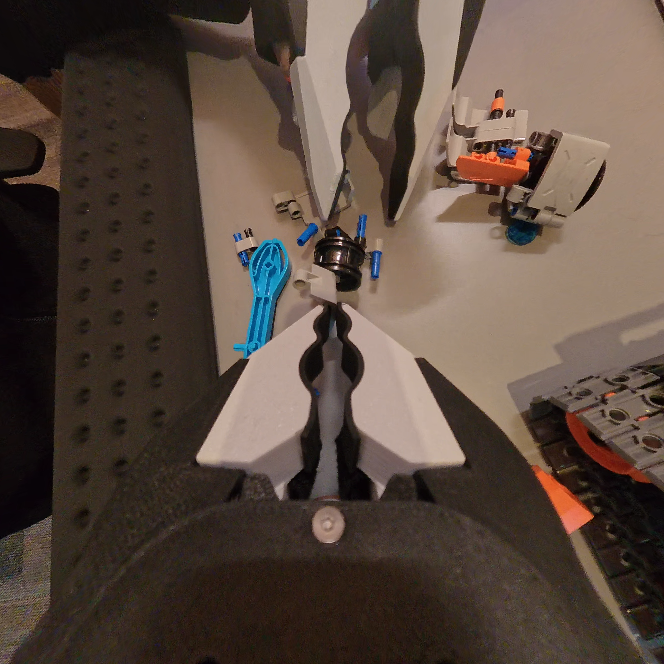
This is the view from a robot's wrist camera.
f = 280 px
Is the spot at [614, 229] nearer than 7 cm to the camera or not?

No

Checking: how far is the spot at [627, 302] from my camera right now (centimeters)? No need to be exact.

16 cm from the camera.

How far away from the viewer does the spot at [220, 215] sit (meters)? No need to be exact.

0.20 m or so.

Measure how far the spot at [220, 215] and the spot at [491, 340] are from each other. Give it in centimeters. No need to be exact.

Roughly 20 cm.

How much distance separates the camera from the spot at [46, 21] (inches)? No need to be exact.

8 in, roughly.

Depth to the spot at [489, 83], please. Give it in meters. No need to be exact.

Its depth is about 0.20 m.

